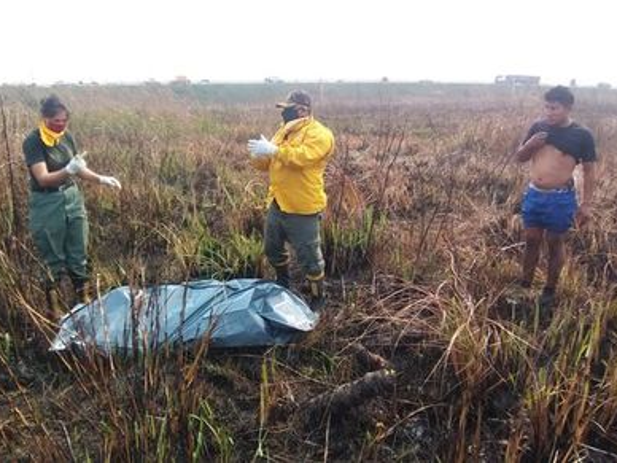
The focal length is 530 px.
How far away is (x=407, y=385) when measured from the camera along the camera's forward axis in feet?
8.91

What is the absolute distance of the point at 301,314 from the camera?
3.21 meters

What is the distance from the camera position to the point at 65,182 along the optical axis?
11.2 feet

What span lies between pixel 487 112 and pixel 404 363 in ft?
52.0

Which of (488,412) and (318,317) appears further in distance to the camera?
(318,317)

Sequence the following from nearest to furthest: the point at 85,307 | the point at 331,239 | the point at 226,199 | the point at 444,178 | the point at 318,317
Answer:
the point at 85,307 < the point at 318,317 < the point at 331,239 < the point at 226,199 < the point at 444,178

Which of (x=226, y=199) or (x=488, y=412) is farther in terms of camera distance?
(x=226, y=199)

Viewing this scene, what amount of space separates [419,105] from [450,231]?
17.7 metres

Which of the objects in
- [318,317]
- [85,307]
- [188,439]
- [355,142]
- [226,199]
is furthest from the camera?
[355,142]

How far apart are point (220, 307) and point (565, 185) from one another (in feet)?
8.27

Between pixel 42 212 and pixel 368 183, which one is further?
pixel 368 183

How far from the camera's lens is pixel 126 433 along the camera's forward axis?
1847mm

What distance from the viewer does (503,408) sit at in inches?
103

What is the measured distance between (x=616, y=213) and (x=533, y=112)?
1065 centimetres

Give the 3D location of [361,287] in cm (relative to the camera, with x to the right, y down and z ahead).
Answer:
(36, 39, 379)

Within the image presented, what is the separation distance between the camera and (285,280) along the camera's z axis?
3946mm

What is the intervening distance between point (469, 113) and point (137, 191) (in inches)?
574

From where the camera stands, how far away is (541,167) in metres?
3.92

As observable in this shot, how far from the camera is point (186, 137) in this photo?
353 inches

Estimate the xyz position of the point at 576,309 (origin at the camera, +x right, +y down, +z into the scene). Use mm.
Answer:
(1698, 500, 3628)

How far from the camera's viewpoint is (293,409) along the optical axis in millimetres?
2543

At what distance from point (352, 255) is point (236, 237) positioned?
0.95 m

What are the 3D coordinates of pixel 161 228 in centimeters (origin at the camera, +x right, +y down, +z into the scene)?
(-131, -3, 458)
